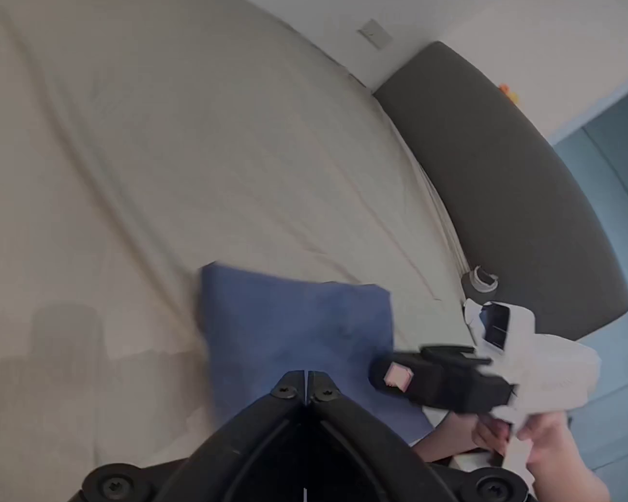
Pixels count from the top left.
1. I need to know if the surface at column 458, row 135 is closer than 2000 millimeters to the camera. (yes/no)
yes
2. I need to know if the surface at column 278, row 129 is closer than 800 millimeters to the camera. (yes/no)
yes
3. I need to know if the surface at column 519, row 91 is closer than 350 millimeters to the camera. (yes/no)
no
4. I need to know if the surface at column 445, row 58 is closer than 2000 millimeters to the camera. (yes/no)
yes
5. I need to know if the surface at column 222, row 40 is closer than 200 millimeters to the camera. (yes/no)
no
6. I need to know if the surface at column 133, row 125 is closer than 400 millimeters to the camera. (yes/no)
yes
